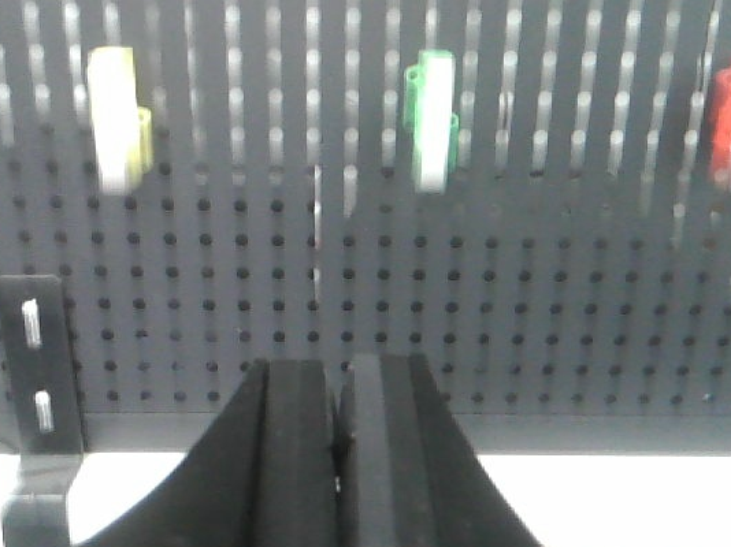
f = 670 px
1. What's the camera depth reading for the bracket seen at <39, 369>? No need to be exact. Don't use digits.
thirty-two centimetres
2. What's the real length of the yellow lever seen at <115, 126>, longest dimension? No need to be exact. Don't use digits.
six centimetres
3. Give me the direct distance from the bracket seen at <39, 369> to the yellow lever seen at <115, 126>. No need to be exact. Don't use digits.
thirteen centimetres
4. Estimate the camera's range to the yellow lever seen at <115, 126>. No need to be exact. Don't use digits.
twenty-seven centimetres
